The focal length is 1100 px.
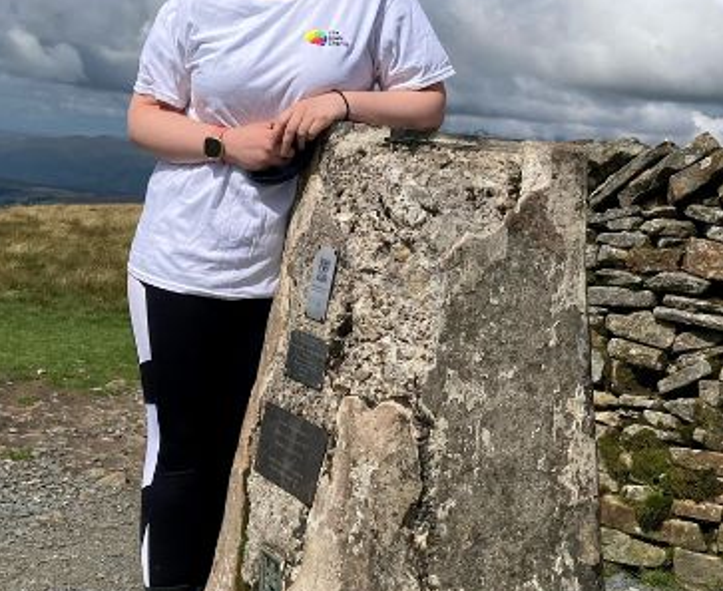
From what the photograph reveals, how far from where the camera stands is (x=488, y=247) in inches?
146

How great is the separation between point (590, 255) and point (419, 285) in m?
5.03

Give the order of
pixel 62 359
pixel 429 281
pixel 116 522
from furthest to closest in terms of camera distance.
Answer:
pixel 62 359 → pixel 116 522 → pixel 429 281

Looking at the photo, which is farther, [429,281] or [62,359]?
[62,359]

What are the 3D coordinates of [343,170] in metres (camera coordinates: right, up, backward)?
(-0.06, 0.44, -3.82)

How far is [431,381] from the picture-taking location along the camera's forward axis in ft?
12.1

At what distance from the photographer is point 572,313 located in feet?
12.8

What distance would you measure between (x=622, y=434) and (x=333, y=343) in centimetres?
491

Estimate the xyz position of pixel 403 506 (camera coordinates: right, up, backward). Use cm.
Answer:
(14, -70, -368)

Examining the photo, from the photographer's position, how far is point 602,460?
317 inches

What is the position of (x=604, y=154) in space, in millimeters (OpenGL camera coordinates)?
(1854, 1082, -8468)

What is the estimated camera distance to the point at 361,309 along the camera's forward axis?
3.76 meters

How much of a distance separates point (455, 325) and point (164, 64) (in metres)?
1.39

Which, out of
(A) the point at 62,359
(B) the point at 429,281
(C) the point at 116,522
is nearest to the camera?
(B) the point at 429,281

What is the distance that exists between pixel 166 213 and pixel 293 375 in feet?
2.42

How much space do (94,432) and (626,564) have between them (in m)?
5.93

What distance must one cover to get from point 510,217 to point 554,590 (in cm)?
136

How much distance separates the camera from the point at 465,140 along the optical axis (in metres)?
3.83

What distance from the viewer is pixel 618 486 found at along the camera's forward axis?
802 cm

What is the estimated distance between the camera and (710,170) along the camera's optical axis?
7844 millimetres

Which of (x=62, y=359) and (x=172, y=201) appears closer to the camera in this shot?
(x=172, y=201)

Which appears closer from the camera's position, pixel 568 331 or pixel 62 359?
pixel 568 331

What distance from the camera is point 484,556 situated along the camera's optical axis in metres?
3.83
